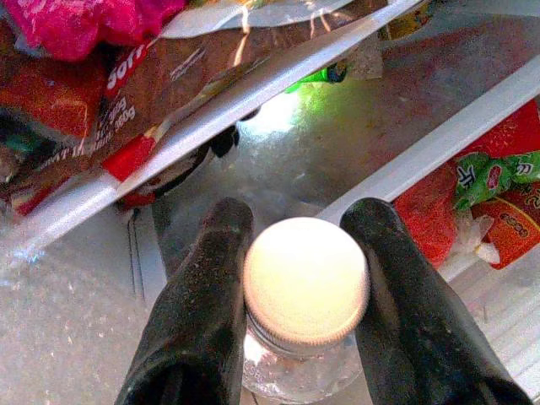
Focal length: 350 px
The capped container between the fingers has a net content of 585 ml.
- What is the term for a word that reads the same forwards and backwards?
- Such a word is called a palindrome.
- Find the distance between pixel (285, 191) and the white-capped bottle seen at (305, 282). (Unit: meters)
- about 0.285 m
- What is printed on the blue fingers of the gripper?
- The gripper's fingers are black, not blue.
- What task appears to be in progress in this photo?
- The gripper appears to be picking up or placing a capped container among packaged goods on shelves.
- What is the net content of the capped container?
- The net content of the capped container is 585 ml.
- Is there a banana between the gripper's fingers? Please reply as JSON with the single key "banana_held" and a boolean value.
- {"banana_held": false}
